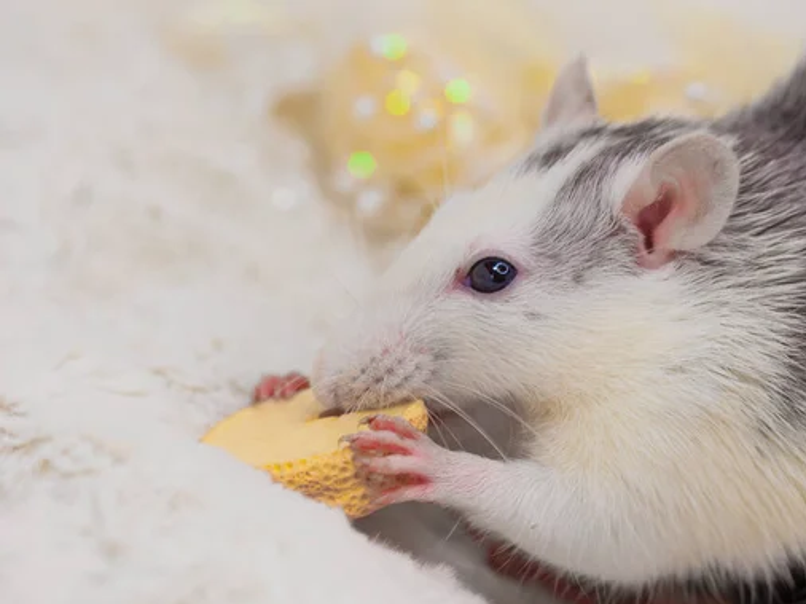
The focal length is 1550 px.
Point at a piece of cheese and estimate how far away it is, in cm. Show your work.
Position in the image: (306, 447)
Edges: (207, 432), (422, 431)
Span in pixels = √((422 - 207)² + (432 - 431)²) = 215 px
Actual span ≈ 2.3 cm
Depth = focal length × actual span / span in pixels = 1550 × 2.3 / 215 = 16.6 cm
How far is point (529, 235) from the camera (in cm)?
17.3
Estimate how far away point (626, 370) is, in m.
0.168
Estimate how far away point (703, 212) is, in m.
0.168
